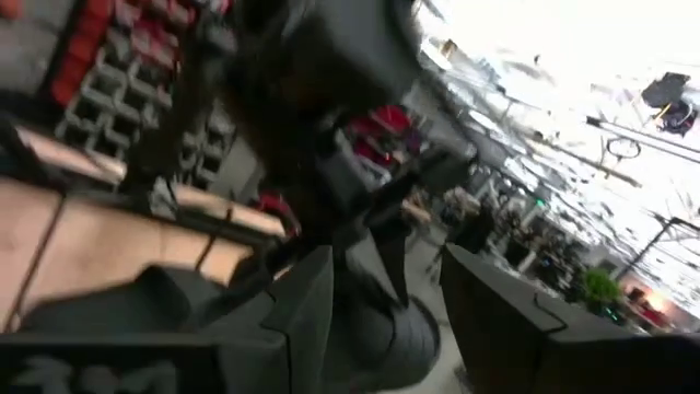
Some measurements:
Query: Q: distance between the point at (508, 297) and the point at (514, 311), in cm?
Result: roughly 0.5 cm
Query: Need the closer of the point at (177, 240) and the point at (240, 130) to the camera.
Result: the point at (240, 130)
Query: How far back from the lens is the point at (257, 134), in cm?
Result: roughly 21.1 cm
